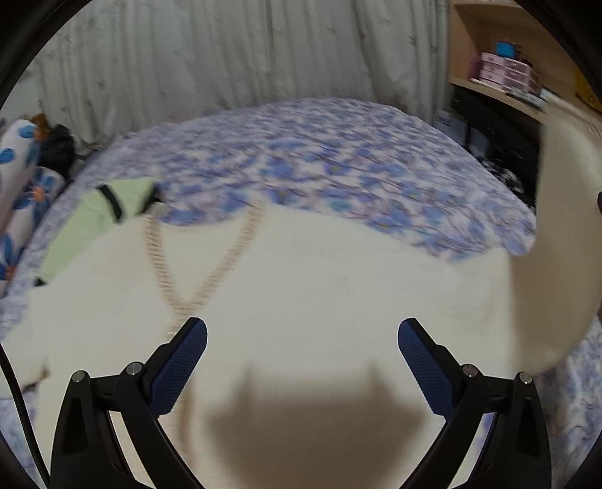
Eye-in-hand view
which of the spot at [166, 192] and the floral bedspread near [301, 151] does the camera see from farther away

The floral bedspread near [301, 151]

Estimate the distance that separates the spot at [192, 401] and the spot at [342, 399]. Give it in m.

0.134 meters

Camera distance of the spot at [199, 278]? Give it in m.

0.265 meters

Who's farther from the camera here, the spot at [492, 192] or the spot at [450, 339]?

The spot at [492, 192]

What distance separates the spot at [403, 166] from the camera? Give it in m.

0.449 meters

